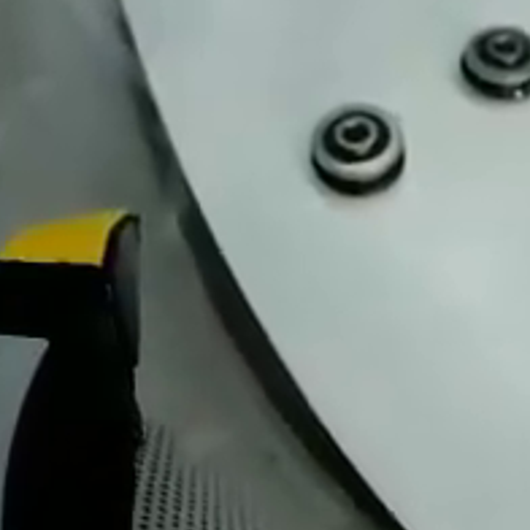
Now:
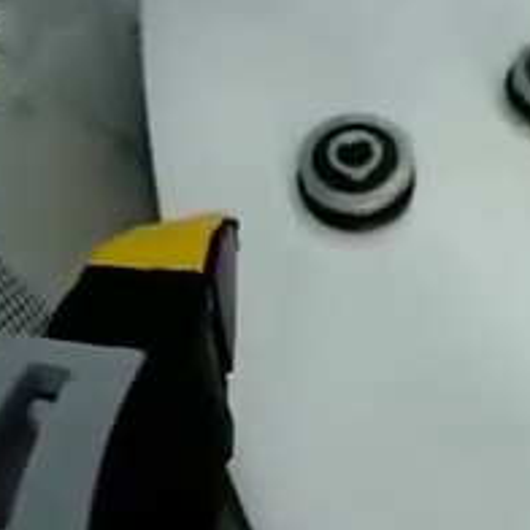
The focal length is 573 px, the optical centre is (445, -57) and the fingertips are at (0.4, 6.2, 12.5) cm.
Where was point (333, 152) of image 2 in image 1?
[340, 135]
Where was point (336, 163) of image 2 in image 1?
[343, 143]
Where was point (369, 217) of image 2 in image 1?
[372, 183]
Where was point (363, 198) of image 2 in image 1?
[367, 167]
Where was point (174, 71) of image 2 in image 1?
[178, 85]
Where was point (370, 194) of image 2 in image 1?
[371, 164]
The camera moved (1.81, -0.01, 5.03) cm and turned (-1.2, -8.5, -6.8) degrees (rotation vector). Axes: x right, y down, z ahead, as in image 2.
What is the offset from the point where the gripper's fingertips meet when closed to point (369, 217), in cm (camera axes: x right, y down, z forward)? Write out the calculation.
In image 1: (372, 183)
Lens distortion: noticeable, but triangulation still works here
Corrected for the turn = (372, 183) rotated by (1.2, 8.5, 6.8) degrees = (431, 161)
Shift in x = 431 - 369 = 62 px
Pixels from centre = 431 - 445 = -14 px
Depth = (focal length × move right - pixels from centre × move ahead) / shift = (573 × 1.81 - (-14) × 5.03) / 62 = (1037.13 - (-70.42)) / 62 = 1107.55 / 62 = 17.9 cm
Right of the camera ≈ -2.6 cm
Down from the camera ≈ 9.4 cm
Offset = (right, down, depth) - fingertips = (-2.6, 9.4, 17.9) - (0.4, 6.2, 12.5) = (-3.0, 3.2, 5.4) cm
Between the fingers? no
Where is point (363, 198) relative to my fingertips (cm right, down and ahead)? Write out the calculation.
In image 1: (367, 167)
Lens distortion: noticeable, but triangulation still works here
Corrected for the turn = (367, 167) rotated by (1.2, 8.5, 6.8) degrees = (428, 145)
Shift in x = 428 - 363 = 65 px
Pixels from centre = 428 - 445 = -17 px
Depth = (focal length × move right - pixels from centre × move ahead) / shift = (573 × 1.81 - (-17) × 5.03) / 65 = (1037.13 - (-85.51)) / 65 = 1122.64 / 65 = 17.3 cm
Right of the camera ≈ -2.7 cm
Down from the camera ≈ 8.4 cm
Offset = (right, down, depth) - fingertips = (-2.7, 8.4, 17.3) - (0.4, 6.2, 12.5) = (-3.1, 2.2, 4.8) cm
Between the fingers? no
